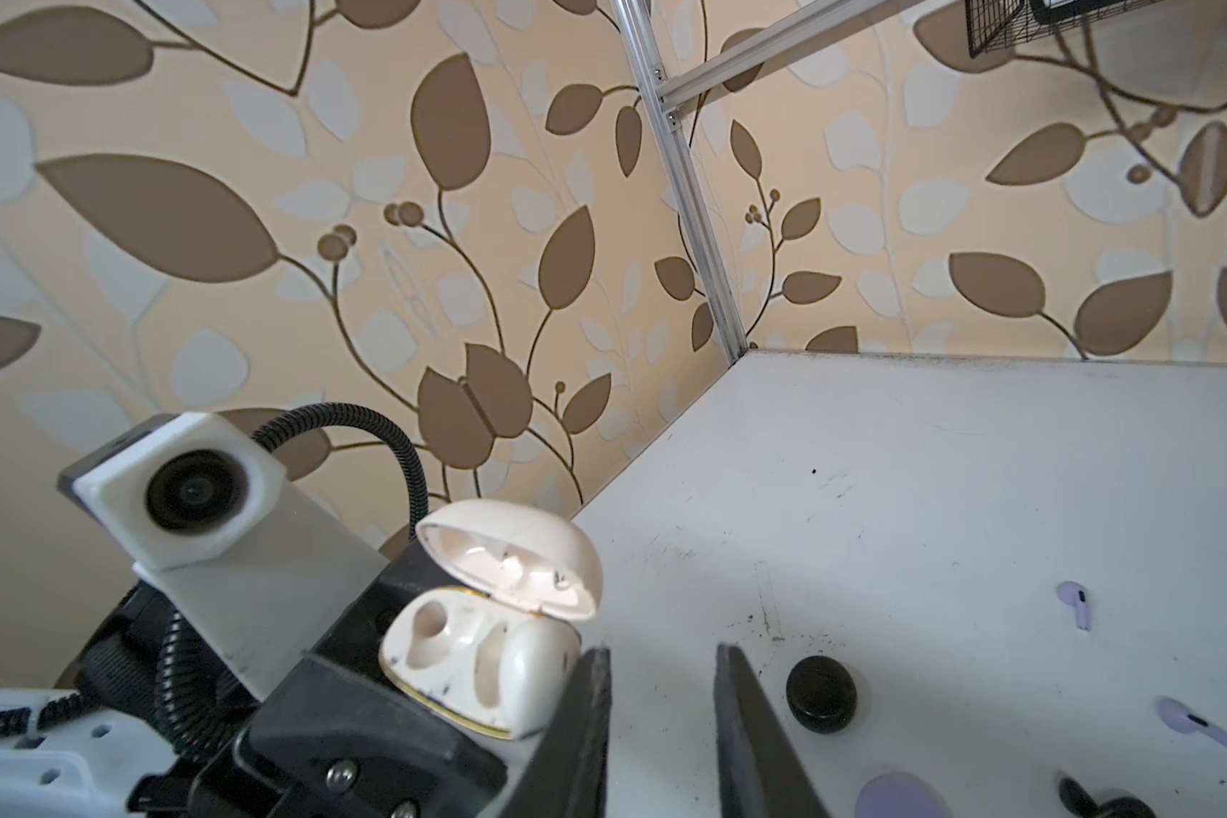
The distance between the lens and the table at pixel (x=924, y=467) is twenty inches.
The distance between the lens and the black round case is fourteen inches.
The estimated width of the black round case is two inches.
